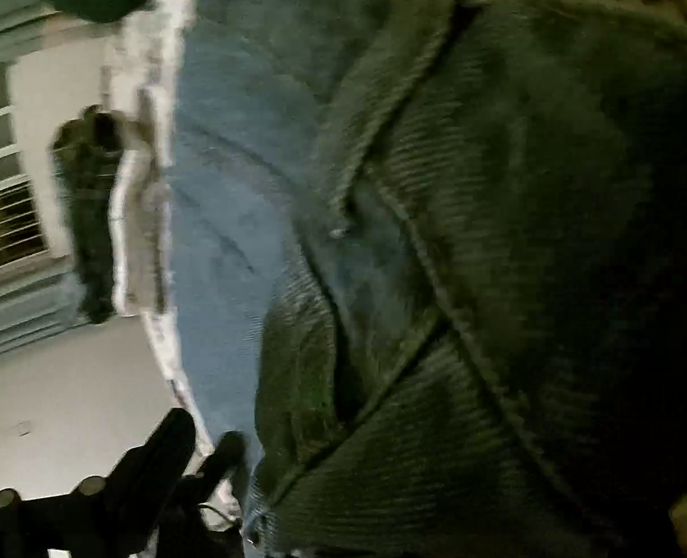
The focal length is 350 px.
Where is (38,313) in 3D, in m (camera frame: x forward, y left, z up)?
(1.582, 1.926, -0.157)

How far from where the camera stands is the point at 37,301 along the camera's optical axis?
1.53 meters

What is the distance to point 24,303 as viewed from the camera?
1.47 metres

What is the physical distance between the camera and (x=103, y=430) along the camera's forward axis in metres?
1.64

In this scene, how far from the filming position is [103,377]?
1875 millimetres

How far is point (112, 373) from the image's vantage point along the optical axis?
75.79 inches

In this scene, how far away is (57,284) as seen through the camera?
1.60m

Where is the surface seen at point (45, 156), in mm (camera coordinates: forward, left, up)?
(1200, 1478, 678)

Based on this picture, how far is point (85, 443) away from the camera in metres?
1.52

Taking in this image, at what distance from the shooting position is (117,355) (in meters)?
2.02

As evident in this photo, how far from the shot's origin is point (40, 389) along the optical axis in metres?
1.58

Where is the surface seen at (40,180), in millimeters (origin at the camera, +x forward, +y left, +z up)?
(1260, 1561, 576)
